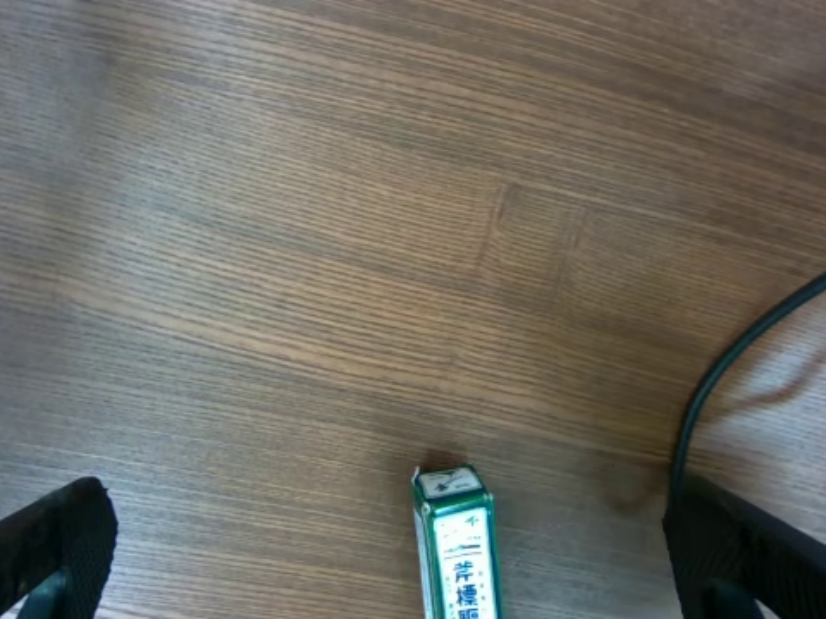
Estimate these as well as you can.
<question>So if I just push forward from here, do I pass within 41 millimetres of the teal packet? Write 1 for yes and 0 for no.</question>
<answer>0</answer>
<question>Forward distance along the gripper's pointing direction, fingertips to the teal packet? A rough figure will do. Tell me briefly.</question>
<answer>Approx. 93 millimetres.</answer>
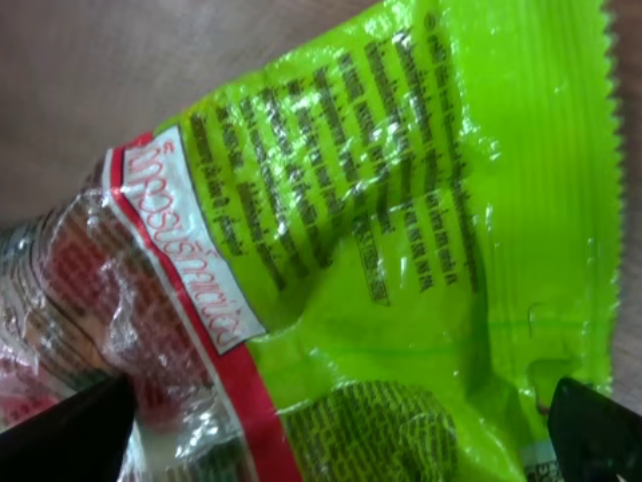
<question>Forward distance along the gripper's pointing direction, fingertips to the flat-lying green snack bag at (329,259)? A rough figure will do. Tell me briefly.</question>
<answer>Approx. 8 millimetres.</answer>
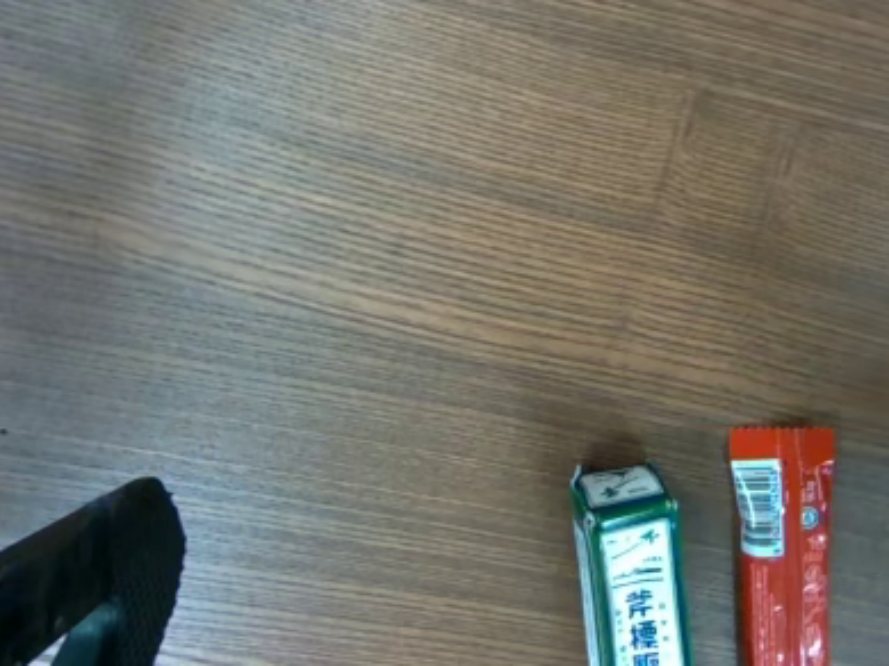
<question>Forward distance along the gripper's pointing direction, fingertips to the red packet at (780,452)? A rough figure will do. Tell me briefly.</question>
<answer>Approx. 123 millimetres.</answer>
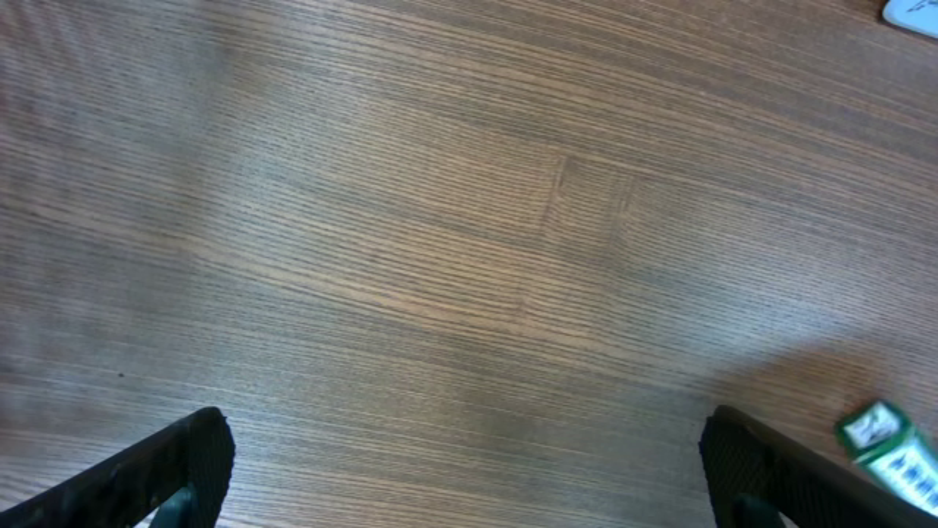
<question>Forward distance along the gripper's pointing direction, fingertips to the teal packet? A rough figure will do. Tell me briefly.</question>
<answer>Approx. 123 millimetres.</answer>
